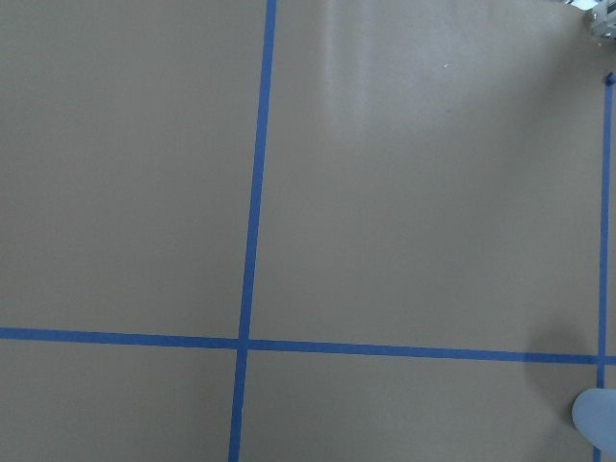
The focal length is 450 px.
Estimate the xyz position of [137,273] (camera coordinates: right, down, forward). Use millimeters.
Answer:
(-160, 38, 419)

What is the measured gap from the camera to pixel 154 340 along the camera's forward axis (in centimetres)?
41.9

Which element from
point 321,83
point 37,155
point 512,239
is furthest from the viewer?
point 512,239

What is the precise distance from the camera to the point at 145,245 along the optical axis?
422 mm

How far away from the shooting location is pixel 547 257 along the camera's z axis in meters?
0.496

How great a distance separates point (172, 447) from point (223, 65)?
0.369m

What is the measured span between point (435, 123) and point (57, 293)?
40.9cm

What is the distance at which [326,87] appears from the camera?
460 millimetres

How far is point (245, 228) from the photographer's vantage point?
0.439 meters

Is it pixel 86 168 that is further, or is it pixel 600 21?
pixel 600 21

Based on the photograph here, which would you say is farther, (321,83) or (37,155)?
(321,83)

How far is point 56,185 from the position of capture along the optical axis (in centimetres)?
41.0

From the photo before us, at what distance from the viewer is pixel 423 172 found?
1.557 ft

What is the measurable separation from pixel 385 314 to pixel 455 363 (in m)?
0.093

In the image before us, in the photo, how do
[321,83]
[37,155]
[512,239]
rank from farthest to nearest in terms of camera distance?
[512,239], [321,83], [37,155]

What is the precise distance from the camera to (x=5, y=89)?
406 millimetres

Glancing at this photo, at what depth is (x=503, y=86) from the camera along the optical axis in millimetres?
496

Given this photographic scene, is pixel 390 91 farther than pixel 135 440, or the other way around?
pixel 390 91

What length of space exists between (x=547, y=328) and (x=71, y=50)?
56.2 cm

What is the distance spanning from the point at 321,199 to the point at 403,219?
3.52 inches

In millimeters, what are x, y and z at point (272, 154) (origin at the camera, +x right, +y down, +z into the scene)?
(-36, -79, 447)

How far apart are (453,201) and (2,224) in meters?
0.438

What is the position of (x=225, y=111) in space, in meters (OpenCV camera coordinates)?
(-0.081, -0.121, 0.441)
